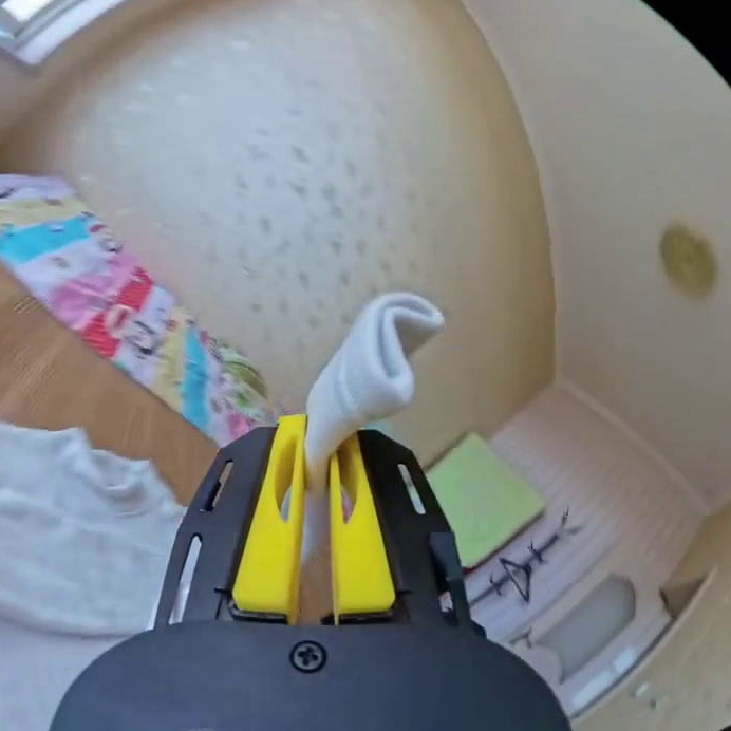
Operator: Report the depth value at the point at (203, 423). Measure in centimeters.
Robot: Maybe 79.3 cm.
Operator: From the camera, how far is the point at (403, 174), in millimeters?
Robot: Estimated at 1497 mm.
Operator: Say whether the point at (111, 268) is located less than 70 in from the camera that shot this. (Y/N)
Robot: Y
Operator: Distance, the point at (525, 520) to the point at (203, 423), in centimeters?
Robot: 253.4 cm or so.
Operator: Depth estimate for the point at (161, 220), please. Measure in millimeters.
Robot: Depth: 1055 mm.
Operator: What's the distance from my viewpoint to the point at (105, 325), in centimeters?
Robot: It's about 60.6 cm away.
